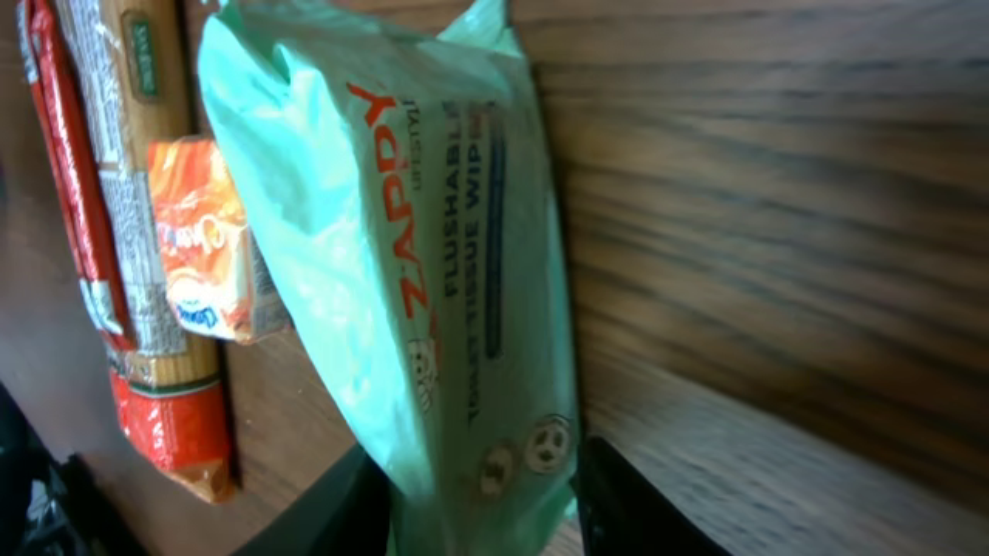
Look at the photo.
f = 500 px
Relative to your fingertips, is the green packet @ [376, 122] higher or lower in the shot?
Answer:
Higher
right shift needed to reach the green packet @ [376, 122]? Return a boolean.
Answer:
False
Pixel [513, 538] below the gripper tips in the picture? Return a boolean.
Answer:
True
